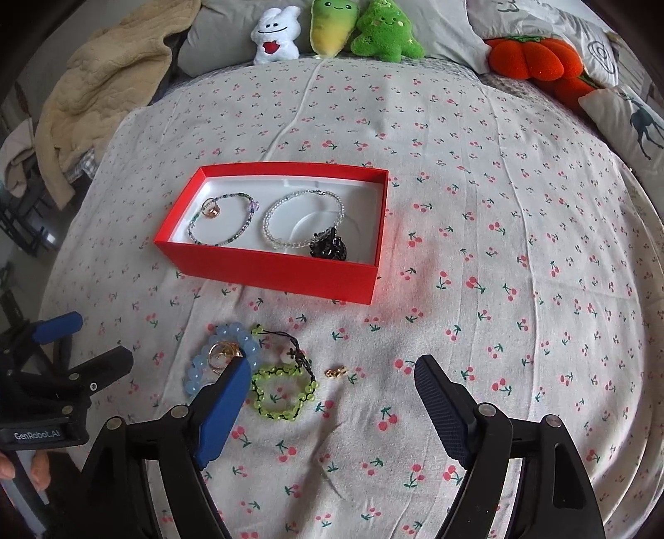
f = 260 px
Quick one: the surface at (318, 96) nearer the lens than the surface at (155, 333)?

No.

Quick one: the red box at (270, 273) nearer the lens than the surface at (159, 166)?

Yes.

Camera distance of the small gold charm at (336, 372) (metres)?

0.175

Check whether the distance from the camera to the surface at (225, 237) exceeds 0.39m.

No.

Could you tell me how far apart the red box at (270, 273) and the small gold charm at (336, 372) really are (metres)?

0.084

